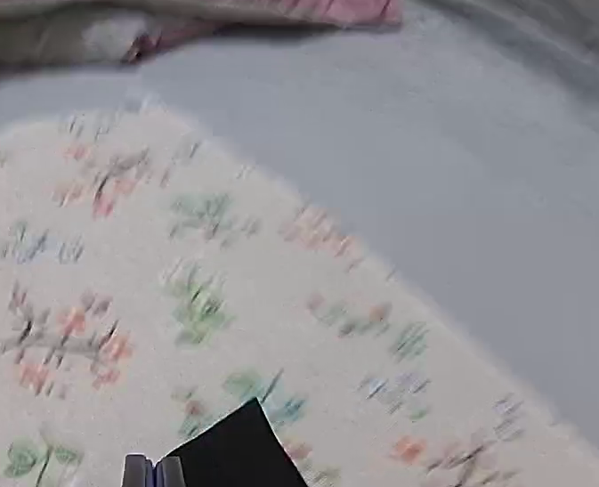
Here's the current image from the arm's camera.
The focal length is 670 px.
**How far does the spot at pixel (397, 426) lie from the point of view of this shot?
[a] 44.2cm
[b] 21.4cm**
b

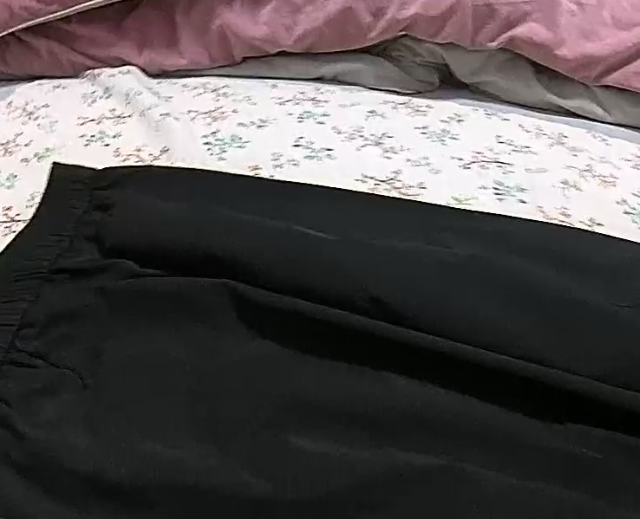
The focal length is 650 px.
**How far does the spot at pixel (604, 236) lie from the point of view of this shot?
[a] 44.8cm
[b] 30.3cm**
a

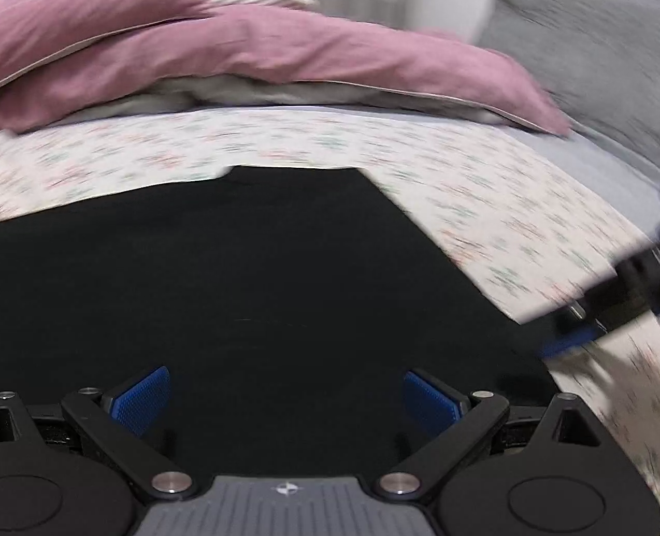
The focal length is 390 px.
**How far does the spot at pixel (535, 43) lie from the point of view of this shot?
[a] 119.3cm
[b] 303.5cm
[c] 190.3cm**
a

